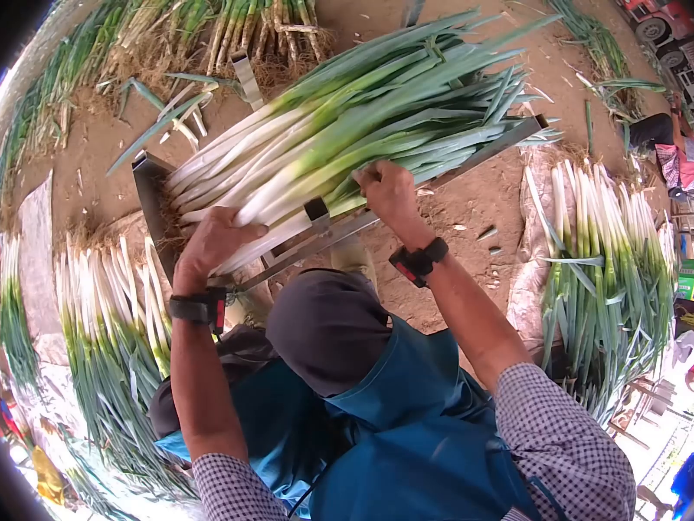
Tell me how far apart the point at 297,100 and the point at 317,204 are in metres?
0.29

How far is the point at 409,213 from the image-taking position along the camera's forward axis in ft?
1.20

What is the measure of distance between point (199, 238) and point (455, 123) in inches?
17.46

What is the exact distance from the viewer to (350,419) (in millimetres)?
361

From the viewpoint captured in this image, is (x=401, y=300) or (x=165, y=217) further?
(x=401, y=300)

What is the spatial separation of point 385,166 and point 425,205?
1.338 feet

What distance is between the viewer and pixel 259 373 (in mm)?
425

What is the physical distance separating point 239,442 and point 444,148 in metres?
0.53

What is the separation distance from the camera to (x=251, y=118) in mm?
441

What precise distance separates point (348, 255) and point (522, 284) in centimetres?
61.1

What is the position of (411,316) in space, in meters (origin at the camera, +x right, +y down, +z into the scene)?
(0.187, 0.165, 0.760)

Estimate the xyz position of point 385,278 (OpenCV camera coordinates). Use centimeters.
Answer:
(11.1, 5.2, 76.0)

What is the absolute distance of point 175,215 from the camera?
0.44 m

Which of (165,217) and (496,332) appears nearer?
(496,332)

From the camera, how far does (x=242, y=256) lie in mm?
470

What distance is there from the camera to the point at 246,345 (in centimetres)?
53.9

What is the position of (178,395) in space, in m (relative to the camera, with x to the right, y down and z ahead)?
(-0.212, 0.165, 0.250)

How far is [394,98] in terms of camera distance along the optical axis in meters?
0.40

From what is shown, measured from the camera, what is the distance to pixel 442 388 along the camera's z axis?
11.91 inches

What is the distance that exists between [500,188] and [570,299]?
524 millimetres

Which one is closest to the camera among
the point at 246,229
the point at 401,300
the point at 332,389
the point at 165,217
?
the point at 332,389

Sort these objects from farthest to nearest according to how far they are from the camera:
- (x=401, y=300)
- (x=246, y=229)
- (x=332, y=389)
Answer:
1. (x=401, y=300)
2. (x=246, y=229)
3. (x=332, y=389)
